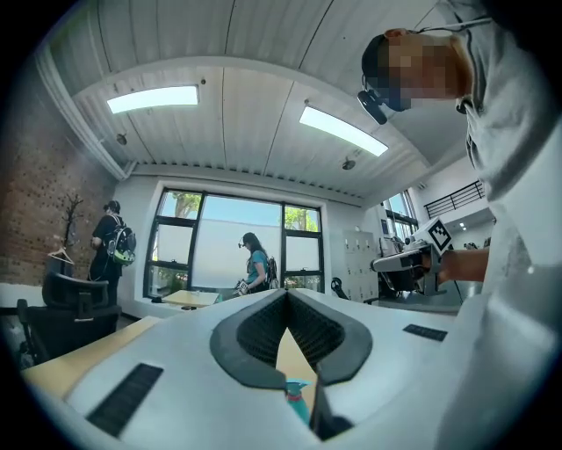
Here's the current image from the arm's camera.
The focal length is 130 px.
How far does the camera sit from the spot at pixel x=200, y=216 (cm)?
206.3

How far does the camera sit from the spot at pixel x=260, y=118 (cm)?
136.6

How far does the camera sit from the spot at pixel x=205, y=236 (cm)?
200.9

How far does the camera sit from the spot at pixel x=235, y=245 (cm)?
215.5

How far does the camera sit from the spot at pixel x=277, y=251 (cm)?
237.5

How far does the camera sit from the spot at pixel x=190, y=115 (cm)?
121.9

